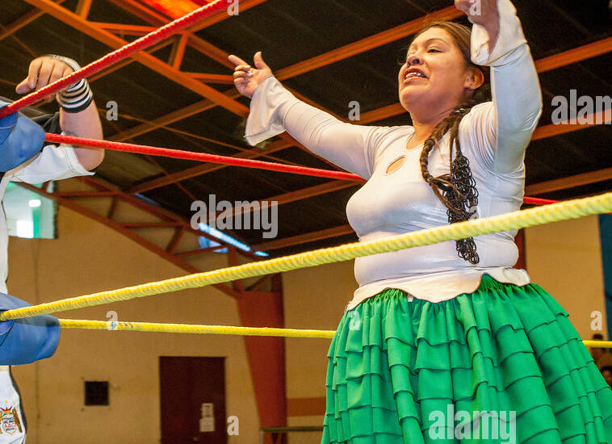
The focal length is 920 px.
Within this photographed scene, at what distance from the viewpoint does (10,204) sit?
1147 centimetres

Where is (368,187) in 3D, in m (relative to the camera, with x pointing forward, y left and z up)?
(1.65, -0.11, 0.06)

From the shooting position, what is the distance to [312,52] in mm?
8134

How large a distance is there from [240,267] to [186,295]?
11294 mm

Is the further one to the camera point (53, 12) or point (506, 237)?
point (53, 12)

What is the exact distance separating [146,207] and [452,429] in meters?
11.3

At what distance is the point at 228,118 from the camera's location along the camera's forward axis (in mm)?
9565

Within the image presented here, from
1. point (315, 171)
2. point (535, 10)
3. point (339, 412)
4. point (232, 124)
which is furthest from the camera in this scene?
point (232, 124)

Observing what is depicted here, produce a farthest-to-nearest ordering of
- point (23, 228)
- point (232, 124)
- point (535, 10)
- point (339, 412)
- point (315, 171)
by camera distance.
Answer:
point (23, 228), point (232, 124), point (535, 10), point (315, 171), point (339, 412)

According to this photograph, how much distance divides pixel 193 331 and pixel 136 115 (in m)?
8.56

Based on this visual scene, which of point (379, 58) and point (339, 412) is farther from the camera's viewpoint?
point (379, 58)

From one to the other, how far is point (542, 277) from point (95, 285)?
569 centimetres

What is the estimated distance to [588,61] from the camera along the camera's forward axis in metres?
7.39

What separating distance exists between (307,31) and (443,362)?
265 inches

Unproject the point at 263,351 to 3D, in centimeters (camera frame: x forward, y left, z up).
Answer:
(1283, 60, -182)

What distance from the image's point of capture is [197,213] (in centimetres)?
1208

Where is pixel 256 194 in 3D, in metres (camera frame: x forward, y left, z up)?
(11.07, 0.60, 0.34)

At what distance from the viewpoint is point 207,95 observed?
28.6ft

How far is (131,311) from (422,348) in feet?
34.7

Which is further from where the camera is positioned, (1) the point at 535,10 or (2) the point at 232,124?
(2) the point at 232,124

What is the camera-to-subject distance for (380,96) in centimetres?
844

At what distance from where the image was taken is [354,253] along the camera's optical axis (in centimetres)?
112

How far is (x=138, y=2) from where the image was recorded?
27.6 feet
